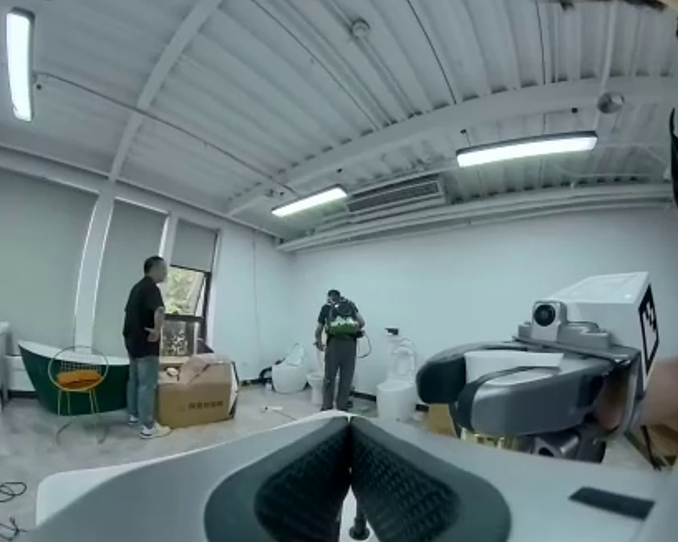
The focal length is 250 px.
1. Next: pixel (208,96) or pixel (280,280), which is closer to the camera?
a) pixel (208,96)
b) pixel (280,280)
a) pixel (208,96)
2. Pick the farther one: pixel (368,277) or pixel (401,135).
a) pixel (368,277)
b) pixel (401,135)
a) pixel (368,277)
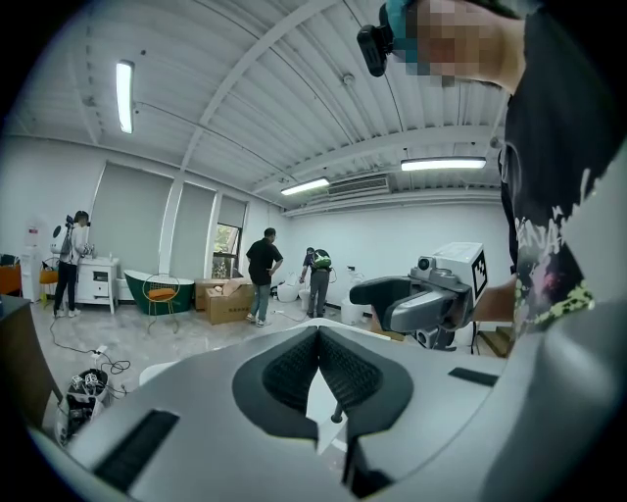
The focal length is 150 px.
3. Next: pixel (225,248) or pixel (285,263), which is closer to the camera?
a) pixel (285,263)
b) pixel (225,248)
b) pixel (225,248)
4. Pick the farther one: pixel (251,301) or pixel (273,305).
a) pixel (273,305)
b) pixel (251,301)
a) pixel (273,305)
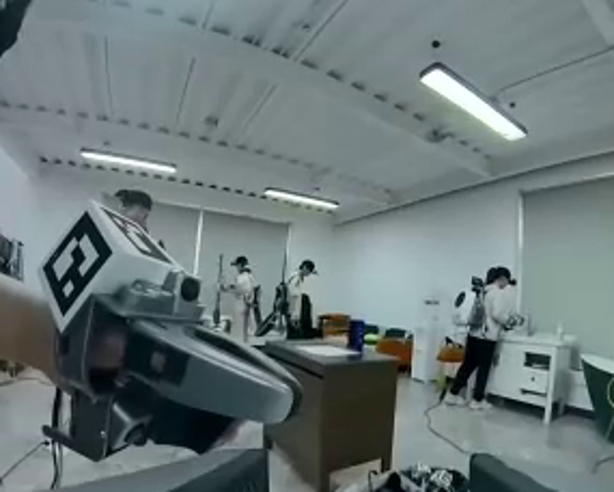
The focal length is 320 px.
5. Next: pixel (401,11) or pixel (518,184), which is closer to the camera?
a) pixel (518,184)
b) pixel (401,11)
b) pixel (401,11)
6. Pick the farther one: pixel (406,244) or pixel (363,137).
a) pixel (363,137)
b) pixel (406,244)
b) pixel (406,244)
